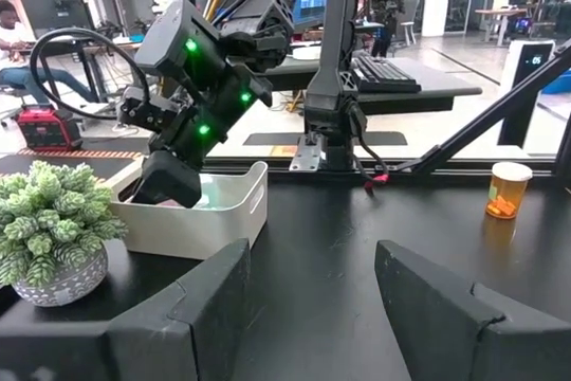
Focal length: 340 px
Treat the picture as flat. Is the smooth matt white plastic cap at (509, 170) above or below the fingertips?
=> above
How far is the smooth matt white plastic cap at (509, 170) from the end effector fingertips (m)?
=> around 0.445 m
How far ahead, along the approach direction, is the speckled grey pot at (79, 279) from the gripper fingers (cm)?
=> around 20.8 cm
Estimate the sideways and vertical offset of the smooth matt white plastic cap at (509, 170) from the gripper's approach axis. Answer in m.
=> right 0.285 m, then down 0.069 m
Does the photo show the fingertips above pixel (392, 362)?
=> yes
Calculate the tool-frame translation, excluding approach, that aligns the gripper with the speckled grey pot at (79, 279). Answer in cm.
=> left 22.5 cm, then down 15.2 cm
